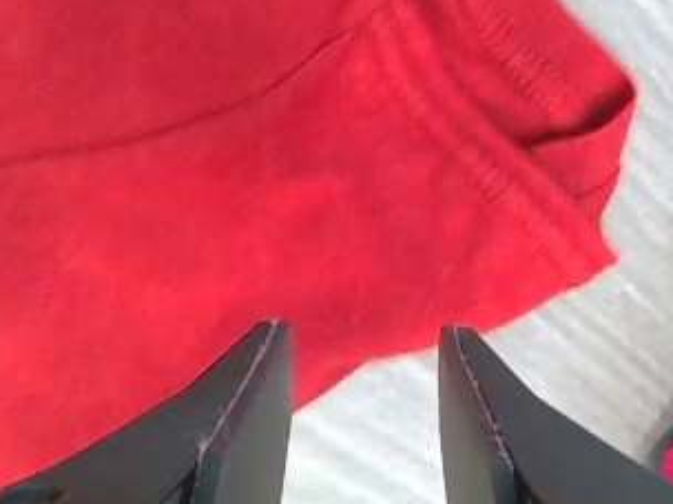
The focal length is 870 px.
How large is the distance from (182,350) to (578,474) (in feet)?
0.518

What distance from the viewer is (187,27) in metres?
0.207

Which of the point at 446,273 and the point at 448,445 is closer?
the point at 448,445

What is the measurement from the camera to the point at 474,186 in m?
0.243

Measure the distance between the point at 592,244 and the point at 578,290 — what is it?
0.064ft

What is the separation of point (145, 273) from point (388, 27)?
8.9cm

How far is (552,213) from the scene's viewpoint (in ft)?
0.818

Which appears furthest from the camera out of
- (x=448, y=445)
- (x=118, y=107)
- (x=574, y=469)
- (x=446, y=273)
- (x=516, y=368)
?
(x=516, y=368)

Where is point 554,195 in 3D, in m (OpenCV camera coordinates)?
(0.063, -0.016, 0.246)

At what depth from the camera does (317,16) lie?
218mm

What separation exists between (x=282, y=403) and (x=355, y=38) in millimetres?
123

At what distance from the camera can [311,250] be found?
9.13 inches

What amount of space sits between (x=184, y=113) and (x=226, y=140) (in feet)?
0.041

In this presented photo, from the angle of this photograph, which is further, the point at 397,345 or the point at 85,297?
the point at 397,345

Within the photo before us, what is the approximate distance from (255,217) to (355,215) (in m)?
0.028

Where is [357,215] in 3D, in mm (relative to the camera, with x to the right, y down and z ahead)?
(6, -10, 234)

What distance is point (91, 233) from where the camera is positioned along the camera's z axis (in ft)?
0.696

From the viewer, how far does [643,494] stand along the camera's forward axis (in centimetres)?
7.5

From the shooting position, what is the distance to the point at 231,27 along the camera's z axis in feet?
0.693

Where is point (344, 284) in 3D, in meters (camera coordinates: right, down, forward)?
(0.002, 0.009, 0.237)

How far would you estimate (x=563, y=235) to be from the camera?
0.253m

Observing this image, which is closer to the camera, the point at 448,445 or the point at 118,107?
the point at 448,445

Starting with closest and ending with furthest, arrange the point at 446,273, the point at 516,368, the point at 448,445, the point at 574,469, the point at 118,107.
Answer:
the point at 574,469, the point at 448,445, the point at 118,107, the point at 446,273, the point at 516,368
